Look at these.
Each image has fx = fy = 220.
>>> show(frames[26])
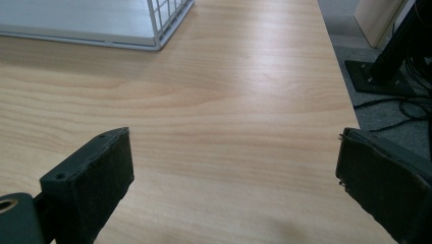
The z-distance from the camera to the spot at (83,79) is 8.5 inches.
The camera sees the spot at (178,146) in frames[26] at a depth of 6.3 inches.
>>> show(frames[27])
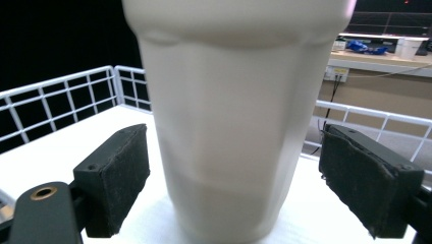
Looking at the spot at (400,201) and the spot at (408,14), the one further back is the spot at (408,14).
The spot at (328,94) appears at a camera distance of 54.7 inches.
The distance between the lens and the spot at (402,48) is 49.4 inches.
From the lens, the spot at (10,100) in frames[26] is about 7.8 inches away.
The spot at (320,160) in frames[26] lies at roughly 5.9 inches from the camera.
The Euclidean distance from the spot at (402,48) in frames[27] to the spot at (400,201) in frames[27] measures 63.9 inches.
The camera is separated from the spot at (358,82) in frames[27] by 50.9 inches.
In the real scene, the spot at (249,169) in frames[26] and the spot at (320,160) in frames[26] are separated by 1.9 inches, point to point.
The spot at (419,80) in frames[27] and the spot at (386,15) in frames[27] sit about 21.7 inches from each other.
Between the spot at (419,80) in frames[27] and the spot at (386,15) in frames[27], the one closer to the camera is the spot at (419,80) in frames[27].
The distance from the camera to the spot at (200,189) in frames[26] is 5.5 inches.
